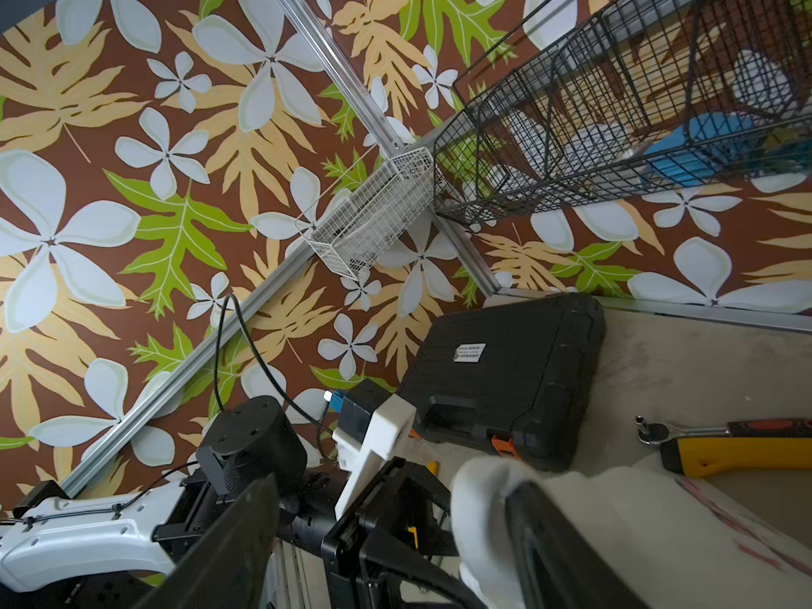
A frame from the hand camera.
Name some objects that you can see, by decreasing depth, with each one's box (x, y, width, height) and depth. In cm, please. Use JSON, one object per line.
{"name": "white wire basket", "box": [296, 148, 138, 133], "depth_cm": 63.3}
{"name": "black plastic tool case", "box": [398, 293, 206, 178], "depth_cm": 52.9}

